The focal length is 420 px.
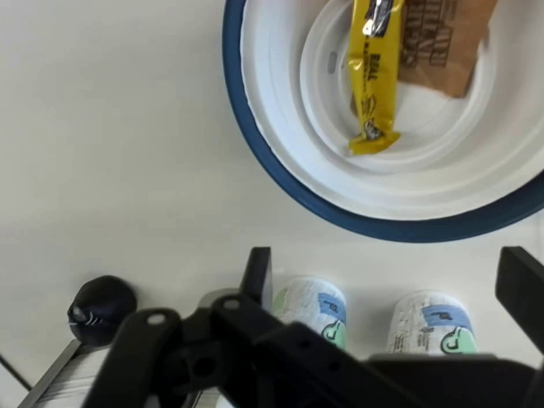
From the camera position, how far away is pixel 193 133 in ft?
0.992

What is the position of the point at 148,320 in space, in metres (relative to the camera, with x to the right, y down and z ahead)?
(-0.030, 0.029, 0.108)

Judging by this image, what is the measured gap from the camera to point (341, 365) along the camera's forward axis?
0.084m

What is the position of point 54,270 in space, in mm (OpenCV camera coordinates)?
(-216, 67, 442)

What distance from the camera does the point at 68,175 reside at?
36.0 centimetres

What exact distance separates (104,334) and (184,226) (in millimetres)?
142

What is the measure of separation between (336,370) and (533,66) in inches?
7.19

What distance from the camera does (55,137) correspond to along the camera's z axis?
0.341 metres

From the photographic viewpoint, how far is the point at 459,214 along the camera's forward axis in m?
0.215

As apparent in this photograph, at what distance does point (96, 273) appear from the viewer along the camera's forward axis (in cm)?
42.6

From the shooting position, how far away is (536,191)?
19.3 cm

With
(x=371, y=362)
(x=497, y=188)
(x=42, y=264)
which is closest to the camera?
(x=371, y=362)

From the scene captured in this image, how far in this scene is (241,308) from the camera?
0.376ft

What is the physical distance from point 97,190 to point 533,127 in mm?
317

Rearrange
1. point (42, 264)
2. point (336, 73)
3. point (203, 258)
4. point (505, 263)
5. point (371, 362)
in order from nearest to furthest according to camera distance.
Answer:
point (371, 362) → point (505, 263) → point (336, 73) → point (203, 258) → point (42, 264)

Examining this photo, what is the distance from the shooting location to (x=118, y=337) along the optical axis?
4.11 inches

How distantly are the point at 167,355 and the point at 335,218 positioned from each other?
14.8 cm

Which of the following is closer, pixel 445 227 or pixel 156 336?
pixel 156 336

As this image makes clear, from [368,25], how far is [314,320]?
20.2 centimetres

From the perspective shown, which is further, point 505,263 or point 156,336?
point 505,263

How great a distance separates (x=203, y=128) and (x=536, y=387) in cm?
25.9

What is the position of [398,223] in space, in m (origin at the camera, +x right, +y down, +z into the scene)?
(0.070, 0.011, 0.228)

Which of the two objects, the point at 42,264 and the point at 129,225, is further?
the point at 42,264
